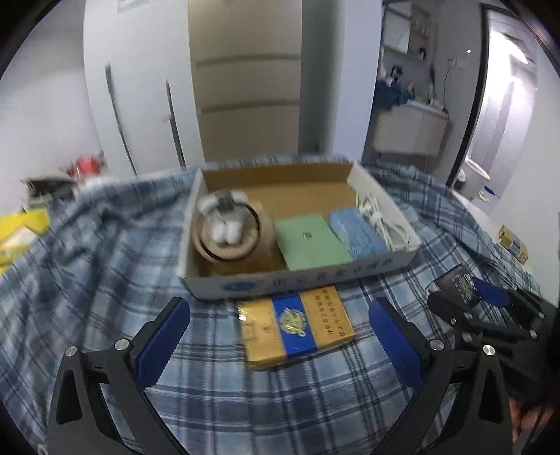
Looking at this photo, would you say the spot at (x=280, y=277) is nearer to the camera than the spot at (x=446, y=149)?
(A) Yes
(B) No
-> A
Can you tell if the spot at (x=257, y=222) is more than 0.43 m away from the camera?
(A) Yes
(B) No
-> B
Which of the spot at (x=146, y=232) or the spot at (x=97, y=254) is the shorter distance from the camera?
(A) the spot at (x=97, y=254)
(B) the spot at (x=146, y=232)
-> A
depth from camera for the spot at (x=421, y=134)
(A) 2.685 m
(B) 1.231 m
-> B
Give me the depth of the spot at (x=265, y=236).
(A) 0.126 m
(B) 0.196 m
-> B
Distance of the spot at (x=257, y=222) relative to the spot at (x=265, y=236)?
-> 0.016 m
